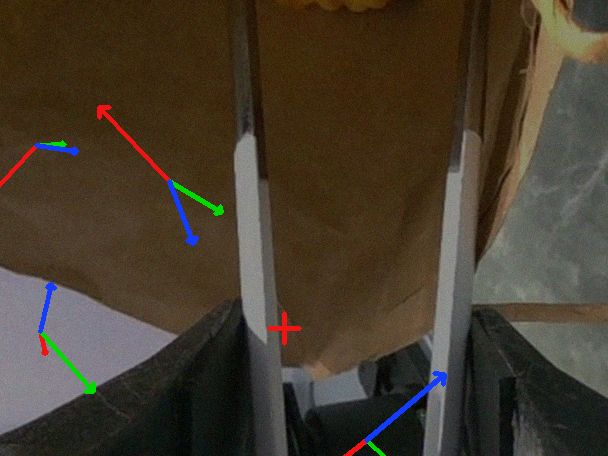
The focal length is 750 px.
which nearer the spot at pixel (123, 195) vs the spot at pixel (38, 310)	The spot at pixel (123, 195).
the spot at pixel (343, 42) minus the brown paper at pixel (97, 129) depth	0.033 m.
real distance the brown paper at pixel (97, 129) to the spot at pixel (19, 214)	0.034 m.
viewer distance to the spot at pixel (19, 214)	0.195 m.
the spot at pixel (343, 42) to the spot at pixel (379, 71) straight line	0.020 m.
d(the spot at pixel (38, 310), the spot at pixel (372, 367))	0.309 m.
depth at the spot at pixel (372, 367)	0.448 m.
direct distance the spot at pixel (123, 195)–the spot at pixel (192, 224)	0.020 m.
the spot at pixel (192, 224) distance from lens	0.204 m.
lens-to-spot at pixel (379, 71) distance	0.237 m.
